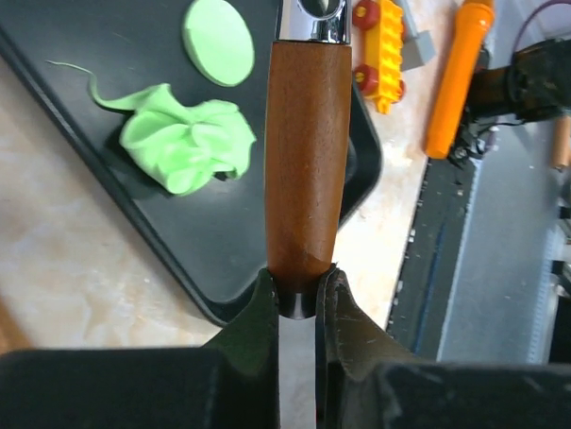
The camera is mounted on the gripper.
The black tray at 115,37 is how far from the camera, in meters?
Somewhere near 0.254 meters.
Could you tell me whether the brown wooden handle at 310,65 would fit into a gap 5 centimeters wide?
yes
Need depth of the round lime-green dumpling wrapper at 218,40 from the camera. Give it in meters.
Approximately 0.298 meters.
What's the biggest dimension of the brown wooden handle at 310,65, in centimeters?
I'd put the brown wooden handle at 310,65 at 7.5 centimeters.
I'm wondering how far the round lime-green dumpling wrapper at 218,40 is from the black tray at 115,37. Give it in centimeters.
Around 7.3 centimeters, point to point.
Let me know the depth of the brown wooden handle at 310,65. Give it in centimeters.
Around 10.9 centimeters.
